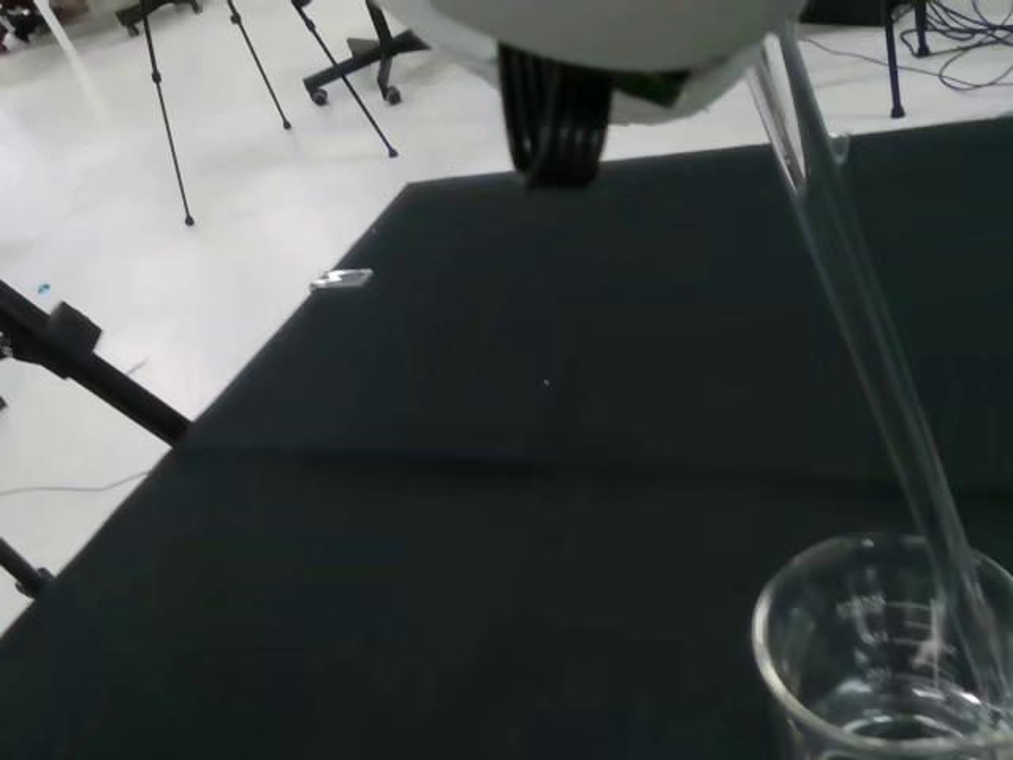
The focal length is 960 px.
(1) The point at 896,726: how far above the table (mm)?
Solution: Around 30 mm
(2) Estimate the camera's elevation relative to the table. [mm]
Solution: Around 309 mm
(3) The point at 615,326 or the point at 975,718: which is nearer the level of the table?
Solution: The point at 615,326
